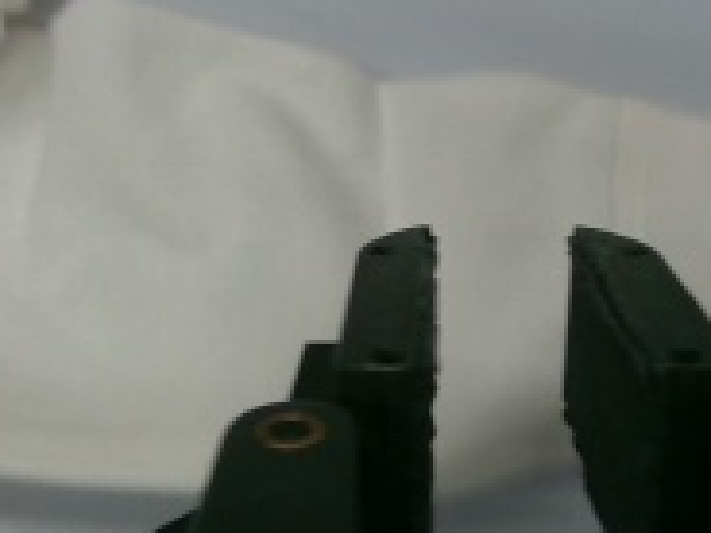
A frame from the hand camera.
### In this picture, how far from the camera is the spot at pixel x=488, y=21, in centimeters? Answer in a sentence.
The depth of the spot at pixel x=488, y=21 is 18.0 cm.

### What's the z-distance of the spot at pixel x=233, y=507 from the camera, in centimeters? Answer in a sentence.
Measured from the camera, the spot at pixel x=233, y=507 is 6.4 cm away.

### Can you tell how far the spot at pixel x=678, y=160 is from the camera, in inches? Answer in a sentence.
From the lens, the spot at pixel x=678, y=160 is about 6.1 in away.

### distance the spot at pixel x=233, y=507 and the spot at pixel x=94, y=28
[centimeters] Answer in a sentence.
The spot at pixel x=94, y=28 lies at a distance from the spot at pixel x=233, y=507 of about 13.6 cm.

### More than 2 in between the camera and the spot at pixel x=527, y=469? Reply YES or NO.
YES

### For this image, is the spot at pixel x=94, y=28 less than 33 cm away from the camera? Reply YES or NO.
YES

